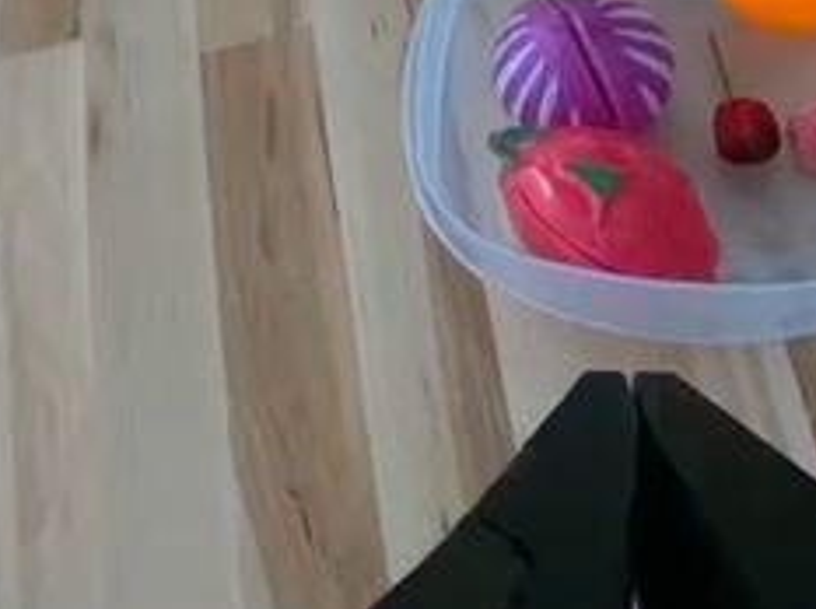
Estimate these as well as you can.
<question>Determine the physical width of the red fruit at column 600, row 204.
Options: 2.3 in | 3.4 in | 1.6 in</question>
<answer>1.6 in</answer>
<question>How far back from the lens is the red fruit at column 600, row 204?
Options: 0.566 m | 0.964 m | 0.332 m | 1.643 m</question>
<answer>0.332 m</answer>
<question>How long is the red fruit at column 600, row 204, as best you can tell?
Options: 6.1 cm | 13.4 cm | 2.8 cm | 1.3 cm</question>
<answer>6.1 cm</answer>
